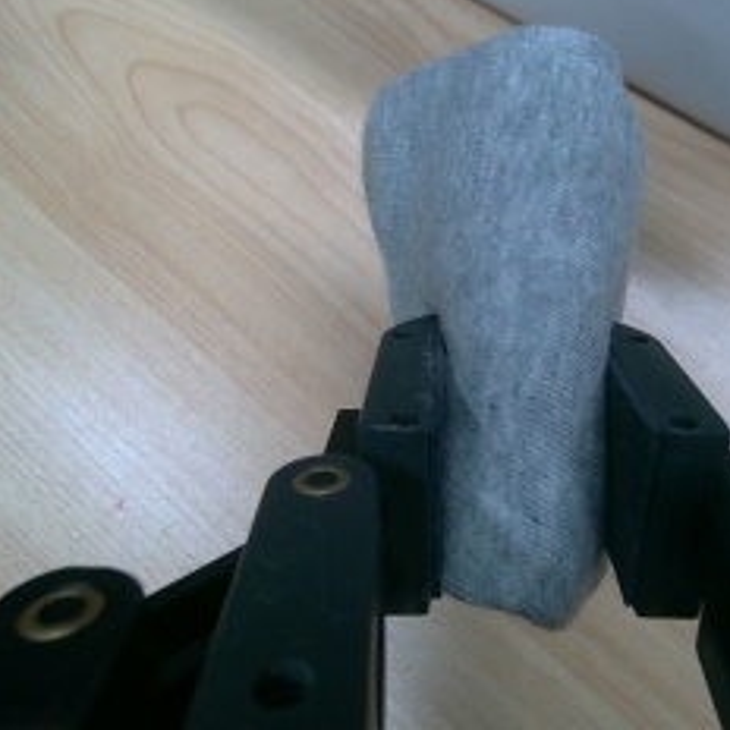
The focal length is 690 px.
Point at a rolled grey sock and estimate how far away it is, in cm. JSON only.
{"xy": [508, 272], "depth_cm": 8.1}
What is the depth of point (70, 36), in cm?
19.7
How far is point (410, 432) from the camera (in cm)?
7.2
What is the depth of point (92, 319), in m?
0.176
